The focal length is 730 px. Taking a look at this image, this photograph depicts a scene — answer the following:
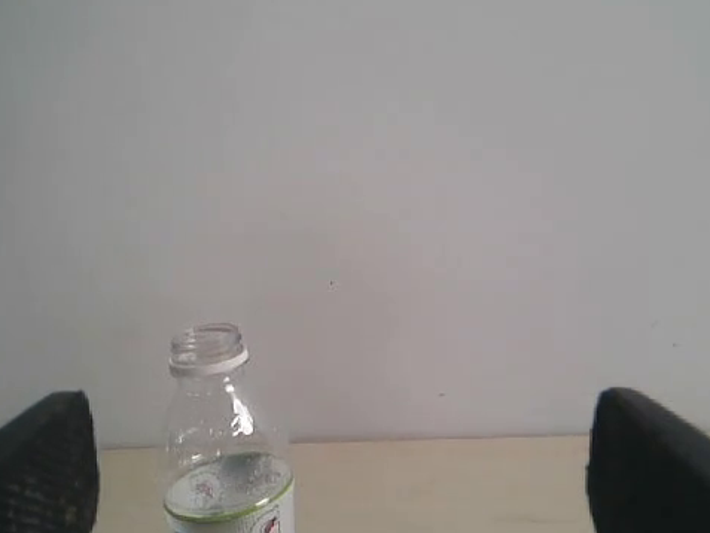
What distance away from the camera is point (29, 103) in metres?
0.71

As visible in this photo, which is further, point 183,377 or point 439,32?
point 439,32

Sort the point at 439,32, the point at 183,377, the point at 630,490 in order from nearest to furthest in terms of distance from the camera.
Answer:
the point at 630,490
the point at 183,377
the point at 439,32

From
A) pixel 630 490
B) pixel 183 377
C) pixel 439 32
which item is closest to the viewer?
pixel 630 490

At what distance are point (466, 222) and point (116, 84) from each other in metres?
0.36

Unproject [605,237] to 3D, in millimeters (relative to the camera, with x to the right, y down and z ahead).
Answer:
(225, -26, 670)

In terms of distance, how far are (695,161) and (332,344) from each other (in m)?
0.37

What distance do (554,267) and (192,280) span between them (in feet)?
1.17

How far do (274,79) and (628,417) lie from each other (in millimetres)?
608

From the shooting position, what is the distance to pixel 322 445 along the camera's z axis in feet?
2.59

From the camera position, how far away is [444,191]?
678 mm

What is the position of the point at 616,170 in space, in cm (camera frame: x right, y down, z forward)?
(22.9, -8.4, 64.9)

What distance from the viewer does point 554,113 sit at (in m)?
0.64

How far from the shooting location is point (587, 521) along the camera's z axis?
1.973 feet

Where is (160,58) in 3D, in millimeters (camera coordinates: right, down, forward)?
(-182, -194, 676)

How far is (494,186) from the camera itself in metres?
0.67

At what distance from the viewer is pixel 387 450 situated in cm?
76.0

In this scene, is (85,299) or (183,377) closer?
(183,377)

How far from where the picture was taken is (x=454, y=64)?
0.64 meters

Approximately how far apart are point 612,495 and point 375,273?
610 mm

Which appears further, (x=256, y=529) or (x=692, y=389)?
(x=692, y=389)

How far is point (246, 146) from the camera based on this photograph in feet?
2.27

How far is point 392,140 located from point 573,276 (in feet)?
0.69
